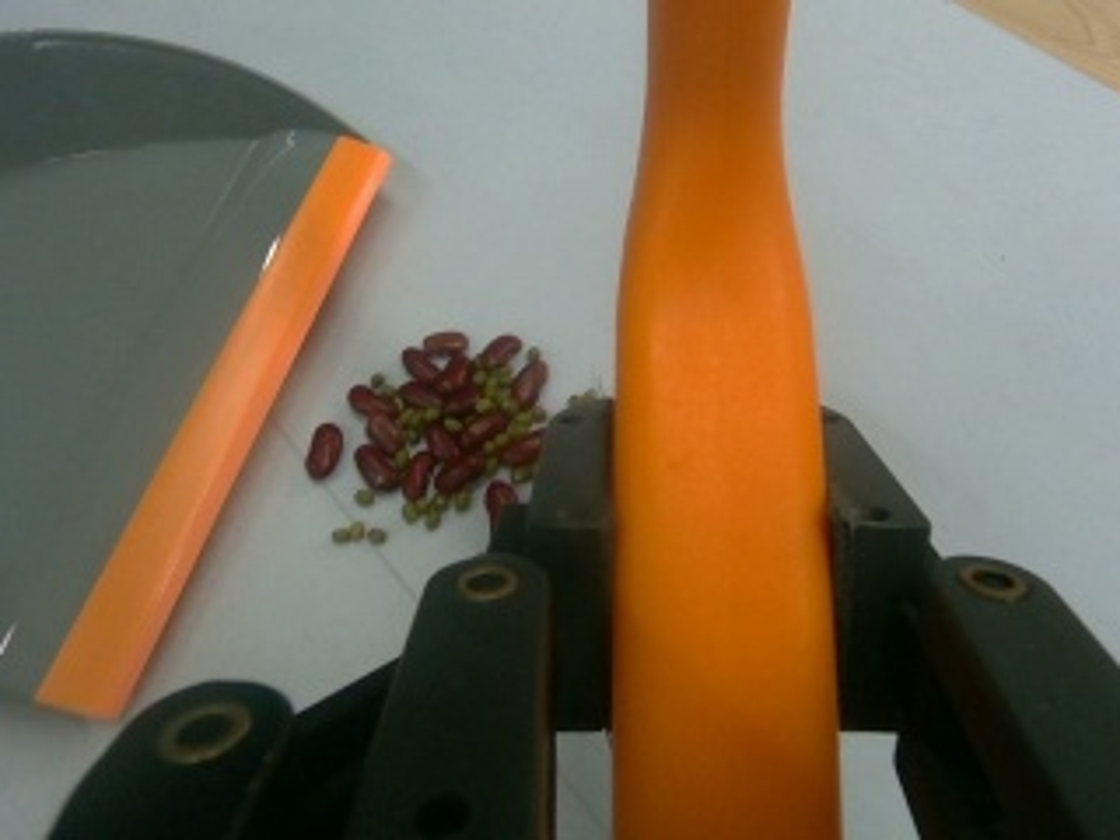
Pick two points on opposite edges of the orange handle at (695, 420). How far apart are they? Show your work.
Real size ≈ 2.3 cm
Edges: (617, 420), (817, 420)
Apparent size = 817 − 617 = 200 px
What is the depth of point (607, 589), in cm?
7.9
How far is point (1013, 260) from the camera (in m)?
0.239
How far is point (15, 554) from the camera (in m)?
0.192
